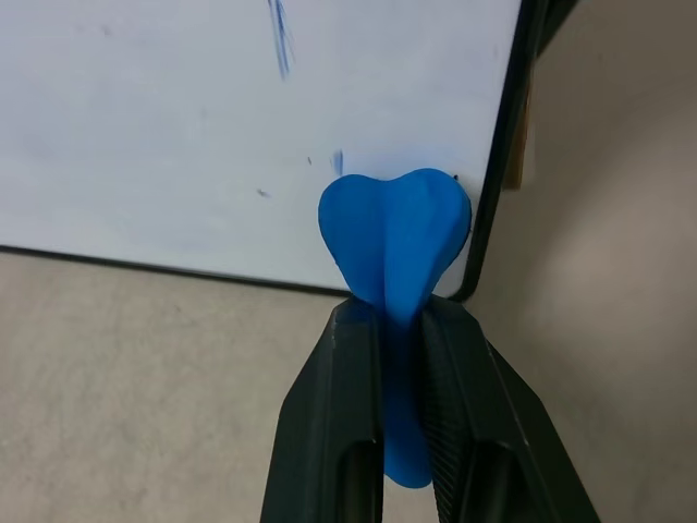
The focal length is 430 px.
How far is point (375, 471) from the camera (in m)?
0.059
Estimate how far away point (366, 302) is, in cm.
8.8
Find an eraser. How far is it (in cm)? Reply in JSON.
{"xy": [394, 228], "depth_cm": 9.2}
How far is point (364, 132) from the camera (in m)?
0.103
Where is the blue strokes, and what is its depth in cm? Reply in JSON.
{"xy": [280, 38], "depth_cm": 9.2}
